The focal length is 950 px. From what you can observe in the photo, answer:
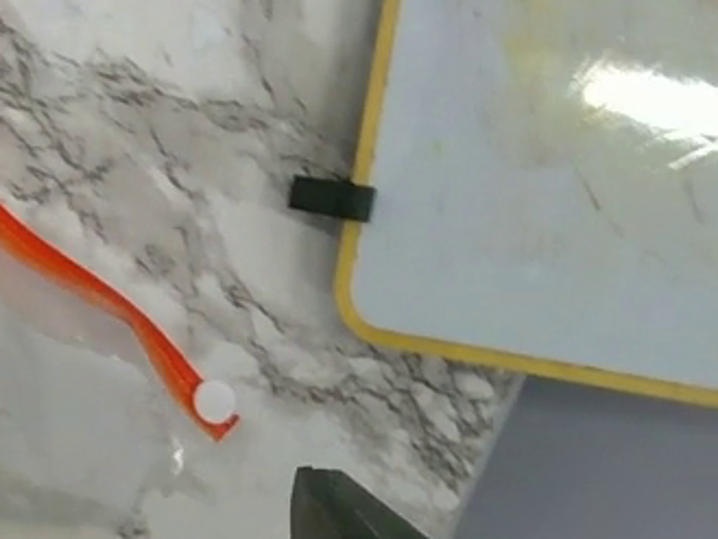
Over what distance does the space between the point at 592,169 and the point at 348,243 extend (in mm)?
86

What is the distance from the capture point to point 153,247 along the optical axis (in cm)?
34.5

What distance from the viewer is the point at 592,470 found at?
0.483m

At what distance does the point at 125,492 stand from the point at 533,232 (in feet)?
0.581

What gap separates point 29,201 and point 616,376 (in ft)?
0.694

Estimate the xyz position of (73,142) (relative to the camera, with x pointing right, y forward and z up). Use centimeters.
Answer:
(-9.9, 32.1, 4.4)

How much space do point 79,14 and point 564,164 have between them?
174 mm

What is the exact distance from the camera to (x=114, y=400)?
343 millimetres

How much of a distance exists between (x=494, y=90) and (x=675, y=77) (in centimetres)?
5.7

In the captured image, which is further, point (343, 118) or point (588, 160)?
point (343, 118)

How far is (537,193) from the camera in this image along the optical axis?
0.355m

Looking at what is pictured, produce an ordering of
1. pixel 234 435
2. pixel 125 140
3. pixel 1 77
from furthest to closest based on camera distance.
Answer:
pixel 234 435
pixel 125 140
pixel 1 77

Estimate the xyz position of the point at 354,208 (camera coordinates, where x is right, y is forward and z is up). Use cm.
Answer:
(-0.3, 35.4, 2.2)

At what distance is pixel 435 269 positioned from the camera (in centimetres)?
35.8

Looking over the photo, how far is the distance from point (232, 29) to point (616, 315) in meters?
0.169

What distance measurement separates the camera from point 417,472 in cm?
43.6

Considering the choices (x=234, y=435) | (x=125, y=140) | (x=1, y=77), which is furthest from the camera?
(x=234, y=435)

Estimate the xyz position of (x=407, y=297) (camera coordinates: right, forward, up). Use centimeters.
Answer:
(1.6, 35.9, -1.1)

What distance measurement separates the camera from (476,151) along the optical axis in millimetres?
357

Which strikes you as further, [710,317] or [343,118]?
[343,118]

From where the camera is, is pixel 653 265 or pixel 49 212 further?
pixel 653 265

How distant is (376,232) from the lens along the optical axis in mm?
361

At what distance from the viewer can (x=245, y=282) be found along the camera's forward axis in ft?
1.214
